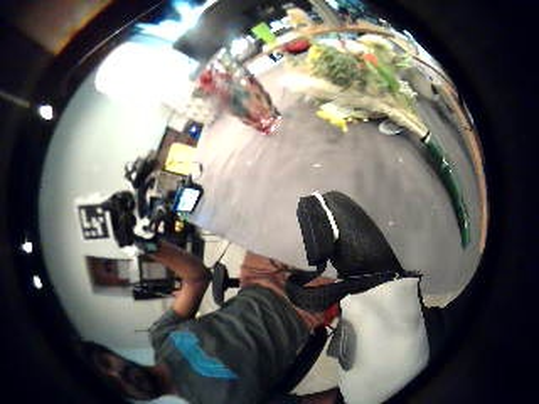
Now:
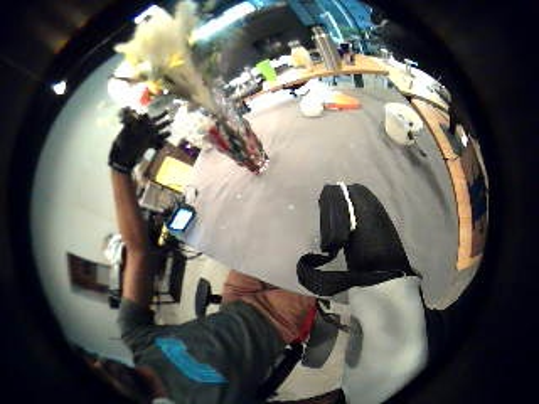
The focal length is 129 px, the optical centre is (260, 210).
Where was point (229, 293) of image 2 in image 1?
[247, 276]
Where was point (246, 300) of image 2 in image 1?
[263, 283]
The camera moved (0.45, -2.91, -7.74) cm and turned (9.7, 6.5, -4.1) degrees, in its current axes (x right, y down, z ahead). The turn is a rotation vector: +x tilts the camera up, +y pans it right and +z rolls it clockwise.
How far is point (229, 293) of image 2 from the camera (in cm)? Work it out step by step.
Same point in image 1: (247, 276)
Lens distortion: too large to triangulate
Depth by eye ~ 52.5 cm
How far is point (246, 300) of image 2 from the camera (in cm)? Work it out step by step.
Same point in image 1: (263, 283)
Lens distortion: too large to triangulate
Depth by eye ~ 46.1 cm
